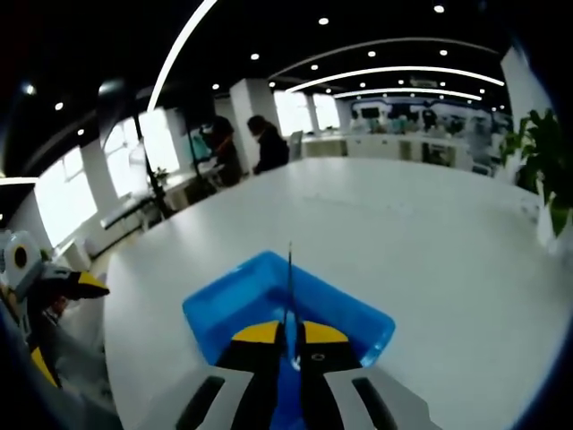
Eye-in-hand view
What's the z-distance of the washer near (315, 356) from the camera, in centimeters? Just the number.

6.5

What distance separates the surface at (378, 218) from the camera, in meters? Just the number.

0.351

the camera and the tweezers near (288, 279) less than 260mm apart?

yes

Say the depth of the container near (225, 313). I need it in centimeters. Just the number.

20.3

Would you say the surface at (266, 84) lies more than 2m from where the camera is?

yes

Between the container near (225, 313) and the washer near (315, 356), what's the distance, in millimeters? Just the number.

171

